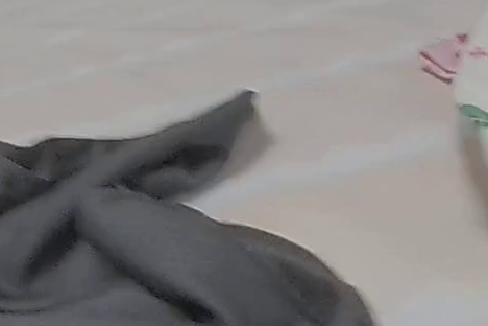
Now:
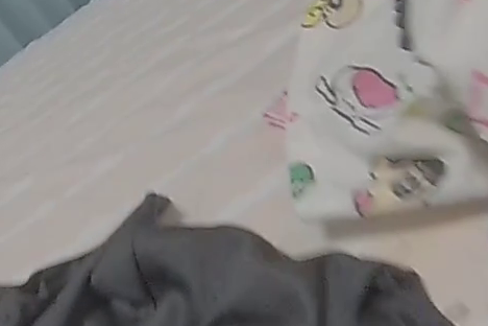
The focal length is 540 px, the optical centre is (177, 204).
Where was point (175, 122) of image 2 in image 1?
[285, 25]
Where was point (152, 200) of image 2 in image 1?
[242, 103]
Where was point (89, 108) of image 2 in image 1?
out of view
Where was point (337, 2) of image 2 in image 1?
out of view
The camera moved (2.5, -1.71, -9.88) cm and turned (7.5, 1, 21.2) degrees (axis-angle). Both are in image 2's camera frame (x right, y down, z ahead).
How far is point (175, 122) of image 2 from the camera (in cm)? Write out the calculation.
Match in image 1: (285, 25)
Lens distortion: too large to triangulate
Depth ~ 42.4 cm
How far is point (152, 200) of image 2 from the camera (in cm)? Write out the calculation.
Match in image 1: (242, 103)
Lens distortion: small
Without the rotation = (242, 103) rotated by (-7.5, -1, -21.2) degrees = (204, 159)
Parallax in x = 204 - 152 = 52 px
Pixels from centre = 204 - 177 = 27 px
Depth = (focal length * move right - pixels from centre * move ahead) / parallax = (540 * 2.5 - 27 * (-9.88)) / 52 = (1350 - (-266.76)) / 52 = 1616.76 / 52 = 31.1 cm
